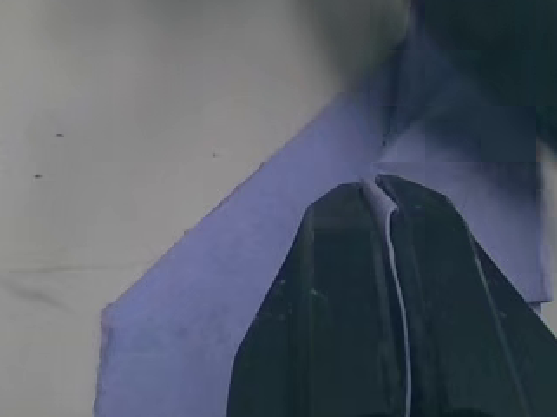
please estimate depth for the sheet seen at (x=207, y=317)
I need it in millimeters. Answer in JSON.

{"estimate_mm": 99}

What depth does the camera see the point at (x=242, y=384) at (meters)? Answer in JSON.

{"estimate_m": 0.066}

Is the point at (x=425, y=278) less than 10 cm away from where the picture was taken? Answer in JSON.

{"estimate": true}

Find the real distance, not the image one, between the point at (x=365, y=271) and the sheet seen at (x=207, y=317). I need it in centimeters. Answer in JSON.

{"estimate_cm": 3.4}

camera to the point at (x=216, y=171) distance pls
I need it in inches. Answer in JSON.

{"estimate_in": 4.4}

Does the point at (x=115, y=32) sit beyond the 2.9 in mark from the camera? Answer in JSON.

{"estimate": true}

